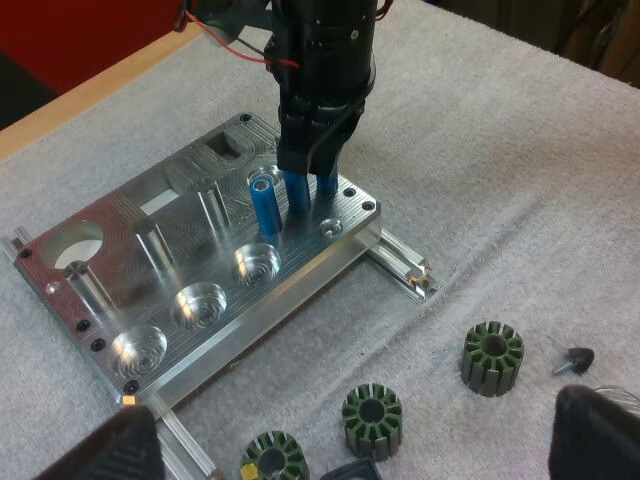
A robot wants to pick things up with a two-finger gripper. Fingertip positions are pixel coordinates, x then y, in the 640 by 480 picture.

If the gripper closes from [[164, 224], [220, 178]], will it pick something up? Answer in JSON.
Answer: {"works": false, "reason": "slips"}

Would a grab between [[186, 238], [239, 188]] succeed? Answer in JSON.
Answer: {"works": true}

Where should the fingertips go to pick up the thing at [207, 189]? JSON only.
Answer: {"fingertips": [[191, 220], [239, 205]]}

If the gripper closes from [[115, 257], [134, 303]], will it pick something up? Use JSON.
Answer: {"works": false, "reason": "slips"}

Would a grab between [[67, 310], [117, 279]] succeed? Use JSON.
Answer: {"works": true}

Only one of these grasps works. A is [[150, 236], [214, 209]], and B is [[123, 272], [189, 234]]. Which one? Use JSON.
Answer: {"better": "B", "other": "finger_hits_object"}

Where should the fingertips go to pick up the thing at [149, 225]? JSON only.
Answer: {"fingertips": [[132, 263], [181, 241]]}

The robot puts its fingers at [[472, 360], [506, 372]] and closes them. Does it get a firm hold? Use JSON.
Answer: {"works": false, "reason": "too_narrow"}

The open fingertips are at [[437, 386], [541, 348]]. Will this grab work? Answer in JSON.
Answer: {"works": true}

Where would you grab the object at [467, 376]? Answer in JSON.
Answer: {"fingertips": [[447, 354], [533, 379]]}

